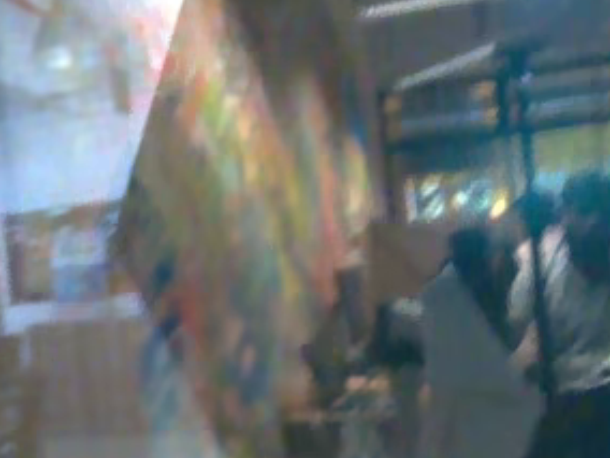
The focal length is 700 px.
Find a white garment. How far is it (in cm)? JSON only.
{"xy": [482, 418], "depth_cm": 47.4}
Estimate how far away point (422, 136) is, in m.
0.471
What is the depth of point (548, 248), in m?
0.455
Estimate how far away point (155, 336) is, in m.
0.533
